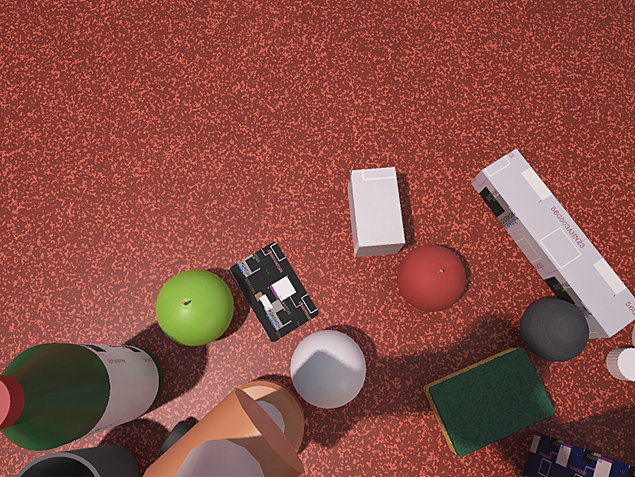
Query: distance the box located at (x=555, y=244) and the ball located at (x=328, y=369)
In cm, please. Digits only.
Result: 24.2
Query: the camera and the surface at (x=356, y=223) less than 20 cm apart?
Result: no
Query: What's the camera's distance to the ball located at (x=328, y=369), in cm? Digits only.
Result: 38.9
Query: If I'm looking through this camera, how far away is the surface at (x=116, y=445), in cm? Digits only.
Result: 43.3
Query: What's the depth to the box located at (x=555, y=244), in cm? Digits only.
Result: 44.4
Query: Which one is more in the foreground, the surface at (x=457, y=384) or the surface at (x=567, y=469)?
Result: surface at (x=567, y=469)
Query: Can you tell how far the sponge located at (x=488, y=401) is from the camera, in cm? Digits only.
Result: 42.1
